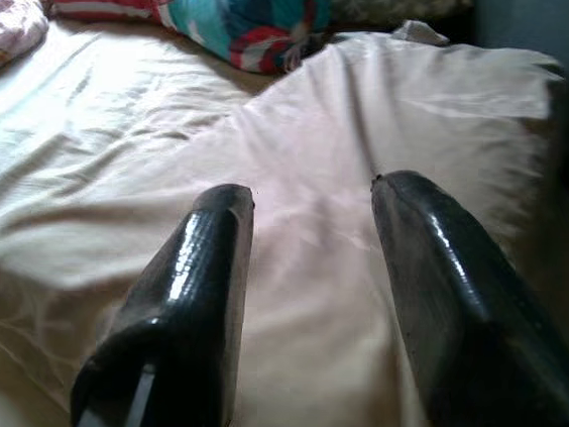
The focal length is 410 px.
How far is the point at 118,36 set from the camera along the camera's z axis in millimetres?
925

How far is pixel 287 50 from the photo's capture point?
699mm

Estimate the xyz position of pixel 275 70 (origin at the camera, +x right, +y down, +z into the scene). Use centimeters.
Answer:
(-1.6, -25.8, 72.2)

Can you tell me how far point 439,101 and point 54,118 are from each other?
601mm

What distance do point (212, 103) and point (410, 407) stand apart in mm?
611

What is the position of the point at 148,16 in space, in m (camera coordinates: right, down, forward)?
(-0.324, -0.468, 0.948)

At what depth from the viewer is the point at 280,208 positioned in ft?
0.96

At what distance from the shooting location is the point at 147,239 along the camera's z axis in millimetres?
289

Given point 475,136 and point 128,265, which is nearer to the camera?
point 128,265

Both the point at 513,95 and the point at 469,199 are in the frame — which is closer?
the point at 469,199

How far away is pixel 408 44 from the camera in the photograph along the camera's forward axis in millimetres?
565

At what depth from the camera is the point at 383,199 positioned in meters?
0.10

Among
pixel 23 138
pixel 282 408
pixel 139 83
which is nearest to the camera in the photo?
pixel 282 408

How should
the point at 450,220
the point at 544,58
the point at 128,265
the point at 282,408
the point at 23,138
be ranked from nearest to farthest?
the point at 450,220, the point at 282,408, the point at 128,265, the point at 544,58, the point at 23,138

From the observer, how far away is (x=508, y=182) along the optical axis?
0.31 m

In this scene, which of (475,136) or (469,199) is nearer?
(469,199)

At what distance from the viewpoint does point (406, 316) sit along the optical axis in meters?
0.08

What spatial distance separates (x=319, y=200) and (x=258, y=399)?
15.0 centimetres

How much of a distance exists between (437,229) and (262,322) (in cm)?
16.0

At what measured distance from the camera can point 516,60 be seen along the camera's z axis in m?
0.47

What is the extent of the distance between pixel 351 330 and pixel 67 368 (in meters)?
0.20

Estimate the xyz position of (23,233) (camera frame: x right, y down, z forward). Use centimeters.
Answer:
(-20.1, 1.6, 31.1)

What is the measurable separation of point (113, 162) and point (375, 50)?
0.40m
